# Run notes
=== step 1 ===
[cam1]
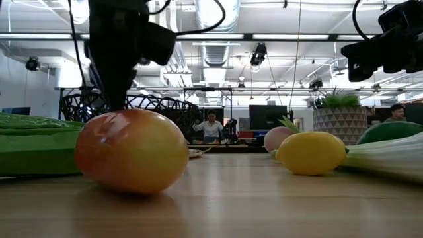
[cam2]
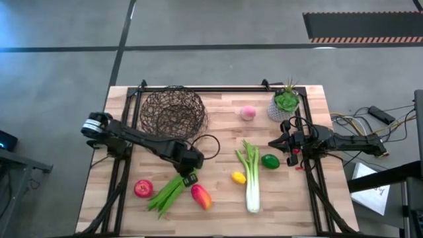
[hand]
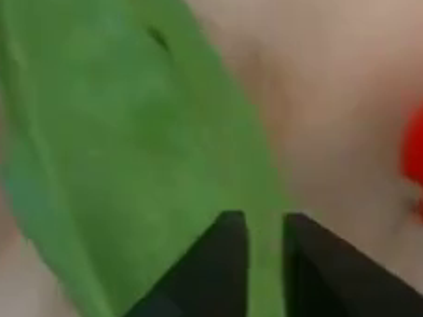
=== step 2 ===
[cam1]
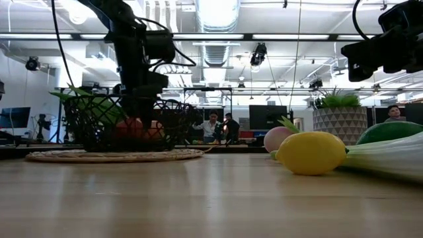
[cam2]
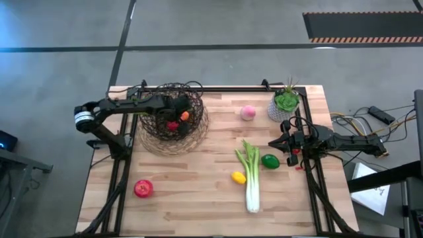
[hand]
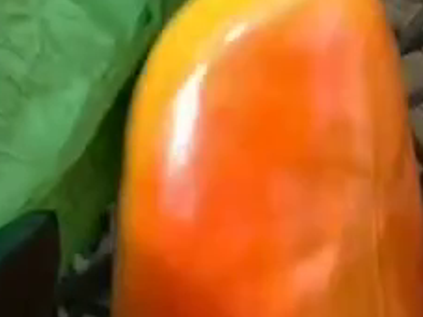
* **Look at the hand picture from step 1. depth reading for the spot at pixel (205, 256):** 0.09 metres
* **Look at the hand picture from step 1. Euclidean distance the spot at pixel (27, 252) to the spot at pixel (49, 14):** 0.07 metres
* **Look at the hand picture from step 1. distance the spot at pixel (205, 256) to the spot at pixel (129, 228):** 0.06 metres
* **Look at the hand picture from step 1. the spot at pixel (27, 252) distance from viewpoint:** 0.17 metres
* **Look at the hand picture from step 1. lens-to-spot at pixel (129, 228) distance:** 0.14 metres
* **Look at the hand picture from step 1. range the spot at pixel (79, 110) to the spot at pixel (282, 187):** 0.07 metres
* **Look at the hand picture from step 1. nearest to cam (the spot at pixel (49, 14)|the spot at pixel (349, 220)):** The spot at pixel (49, 14)
